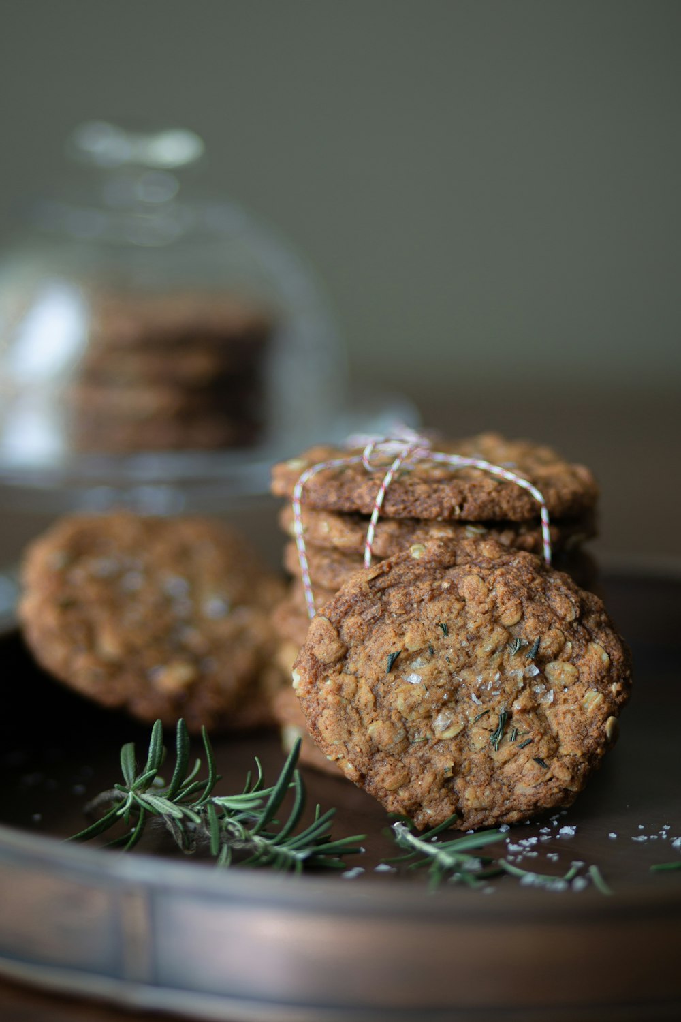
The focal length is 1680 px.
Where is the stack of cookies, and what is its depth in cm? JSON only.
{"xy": [419, 522], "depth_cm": 40.9}
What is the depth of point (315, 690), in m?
0.382
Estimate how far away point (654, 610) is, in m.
0.516
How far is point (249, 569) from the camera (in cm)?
51.1
